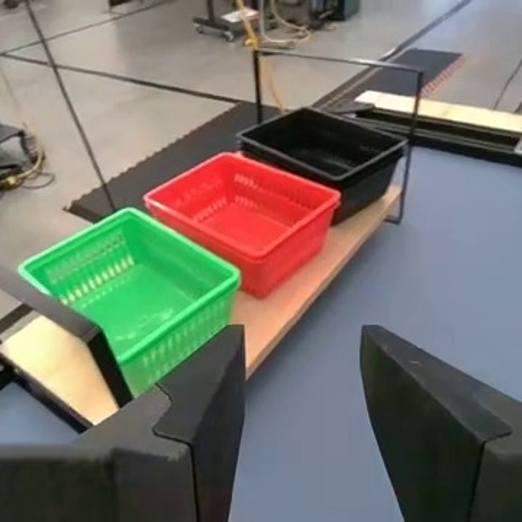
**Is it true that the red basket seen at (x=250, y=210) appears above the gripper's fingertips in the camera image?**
yes

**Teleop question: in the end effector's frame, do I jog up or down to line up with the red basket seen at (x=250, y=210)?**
down

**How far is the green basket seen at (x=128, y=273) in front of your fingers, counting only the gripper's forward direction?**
approx. 30.7 cm

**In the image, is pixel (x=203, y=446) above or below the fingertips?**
below

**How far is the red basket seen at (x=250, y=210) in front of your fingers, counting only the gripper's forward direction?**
approx. 39.2 cm

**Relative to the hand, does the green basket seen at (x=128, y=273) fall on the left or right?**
left

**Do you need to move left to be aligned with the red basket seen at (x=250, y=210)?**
yes

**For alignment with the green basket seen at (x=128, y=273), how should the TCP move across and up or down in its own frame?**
13.2 cm left and 9.9 cm down

